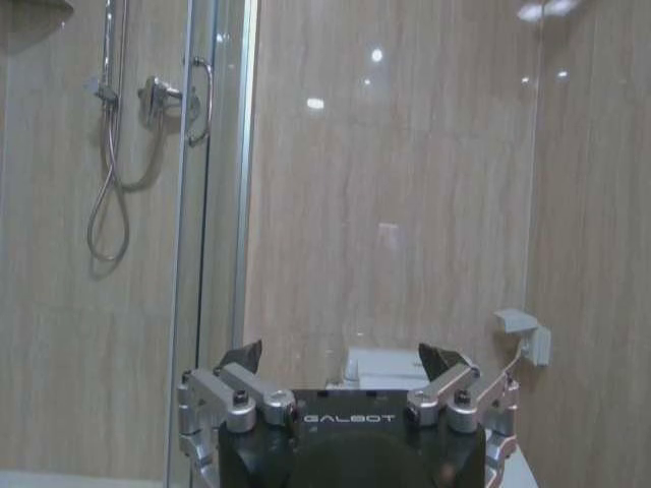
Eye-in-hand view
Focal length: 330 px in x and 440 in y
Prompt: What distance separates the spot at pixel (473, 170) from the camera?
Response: 115.8 cm

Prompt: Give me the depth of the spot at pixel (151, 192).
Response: 107.9 cm

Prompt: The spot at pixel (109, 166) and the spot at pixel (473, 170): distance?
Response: 123.0 cm

